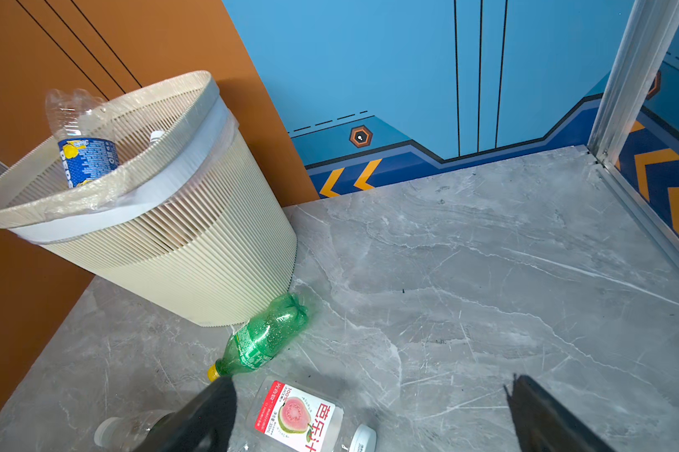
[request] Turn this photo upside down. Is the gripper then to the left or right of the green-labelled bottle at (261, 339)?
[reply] left
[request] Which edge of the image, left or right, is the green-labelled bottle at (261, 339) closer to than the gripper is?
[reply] left
